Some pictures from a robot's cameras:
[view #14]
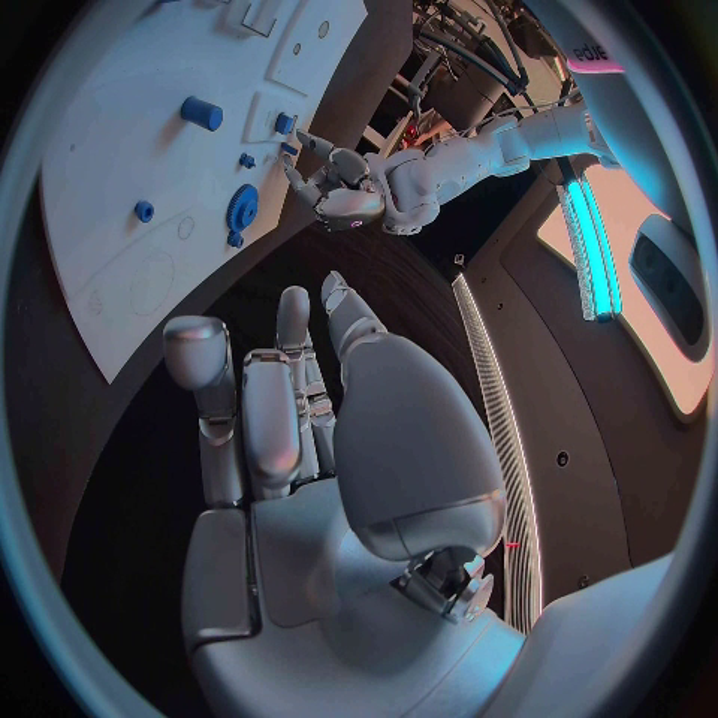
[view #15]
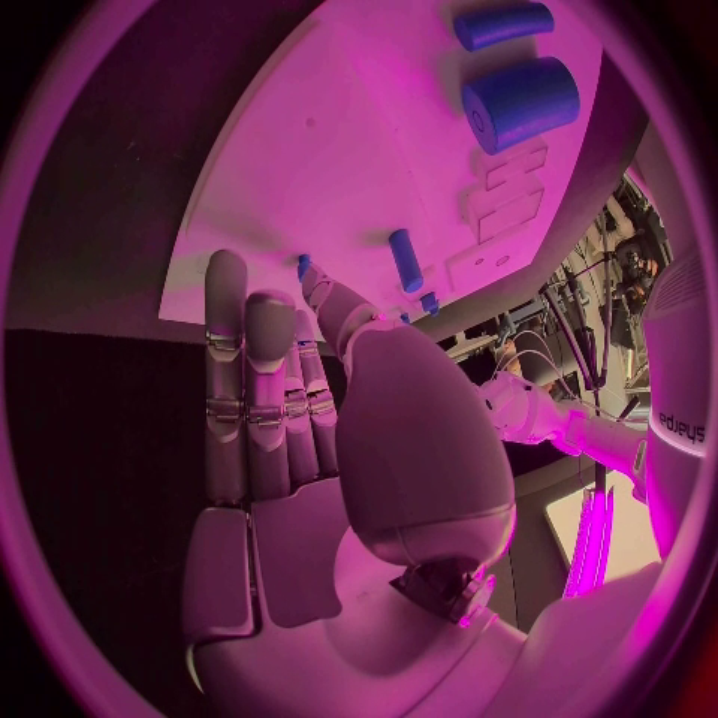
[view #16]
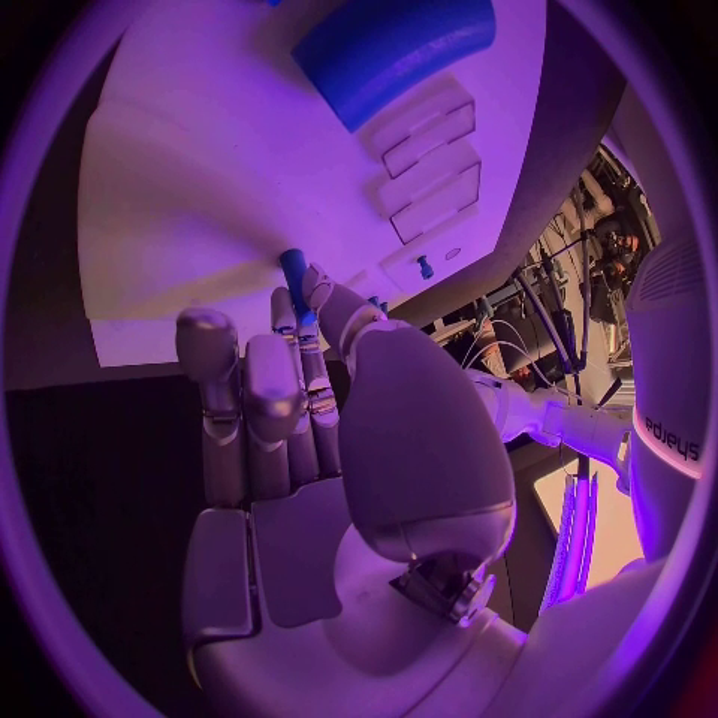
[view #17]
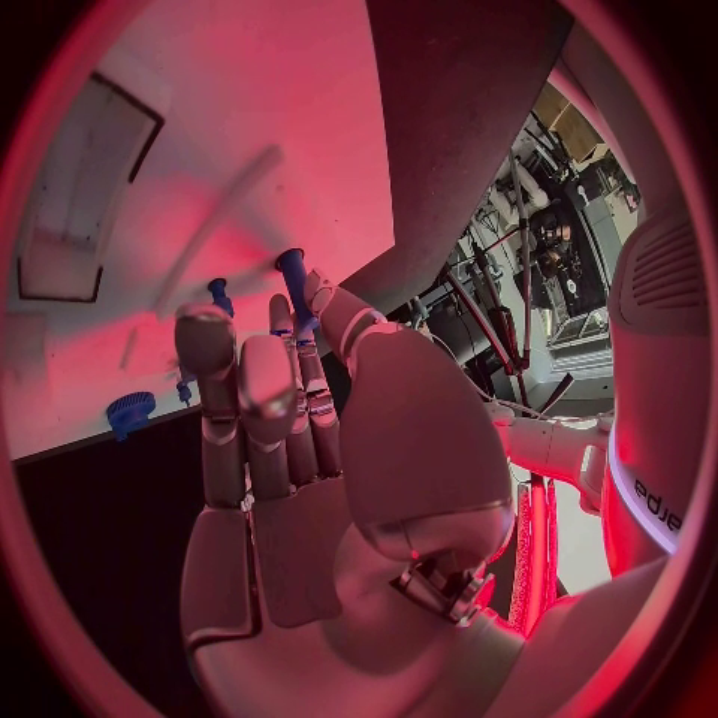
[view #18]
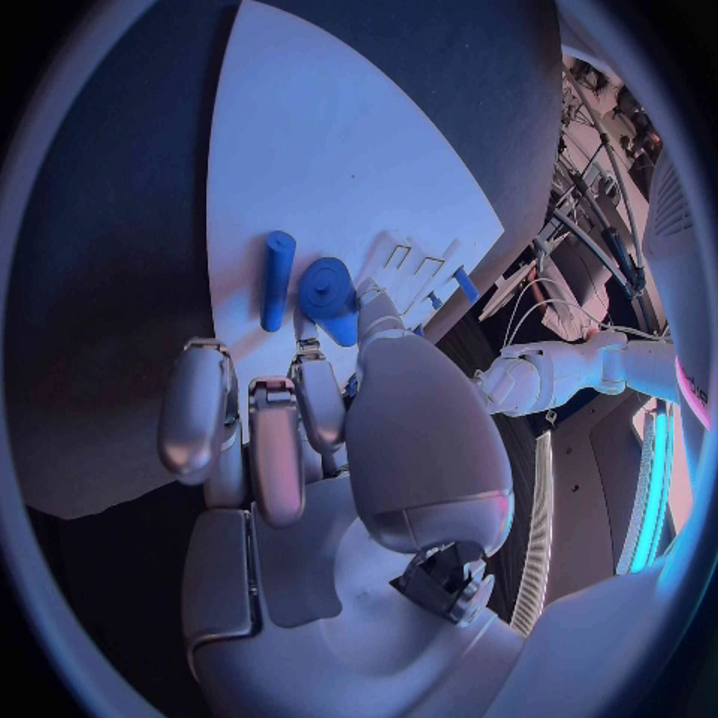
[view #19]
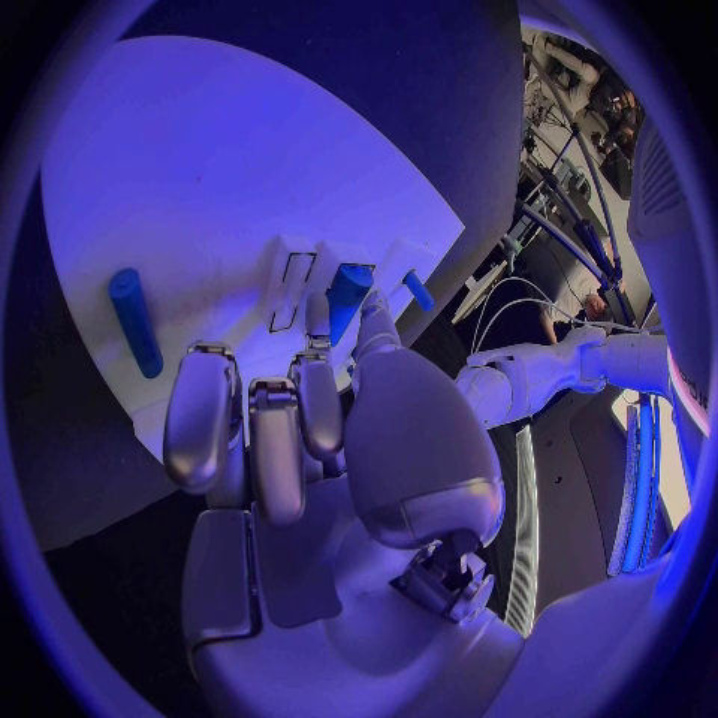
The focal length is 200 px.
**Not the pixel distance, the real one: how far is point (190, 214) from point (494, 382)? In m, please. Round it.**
About 0.3 m.

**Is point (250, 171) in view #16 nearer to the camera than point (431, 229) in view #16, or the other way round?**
Point (250, 171) in view #16.

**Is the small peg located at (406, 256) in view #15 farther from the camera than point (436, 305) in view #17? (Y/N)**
N.

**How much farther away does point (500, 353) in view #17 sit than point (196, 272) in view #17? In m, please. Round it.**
About 0.4 m.

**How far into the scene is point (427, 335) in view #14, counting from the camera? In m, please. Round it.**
About 1.6 m.

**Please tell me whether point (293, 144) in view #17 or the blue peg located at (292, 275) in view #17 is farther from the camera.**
The blue peg located at (292, 275) in view #17.

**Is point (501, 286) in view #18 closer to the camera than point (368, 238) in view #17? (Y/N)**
N.

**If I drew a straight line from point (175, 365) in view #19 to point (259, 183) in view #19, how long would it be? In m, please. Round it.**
About 0.1 m.

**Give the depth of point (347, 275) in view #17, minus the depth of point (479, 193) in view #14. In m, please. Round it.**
-2.0 m.

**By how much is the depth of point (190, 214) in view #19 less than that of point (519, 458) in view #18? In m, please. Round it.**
1.5 m.

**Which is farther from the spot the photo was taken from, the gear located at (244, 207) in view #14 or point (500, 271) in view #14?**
Point (500, 271) in view #14.

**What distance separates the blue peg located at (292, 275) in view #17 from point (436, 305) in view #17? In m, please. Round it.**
About 1.5 m.

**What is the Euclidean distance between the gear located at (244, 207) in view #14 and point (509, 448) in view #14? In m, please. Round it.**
About 1.9 m.

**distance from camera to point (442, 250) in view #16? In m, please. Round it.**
About 0.2 m.

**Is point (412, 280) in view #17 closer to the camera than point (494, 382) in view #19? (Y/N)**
N.

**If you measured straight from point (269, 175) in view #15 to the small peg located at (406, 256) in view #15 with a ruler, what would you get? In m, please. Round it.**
About 0.1 m.

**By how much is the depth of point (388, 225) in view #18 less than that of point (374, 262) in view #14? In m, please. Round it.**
1.5 m.

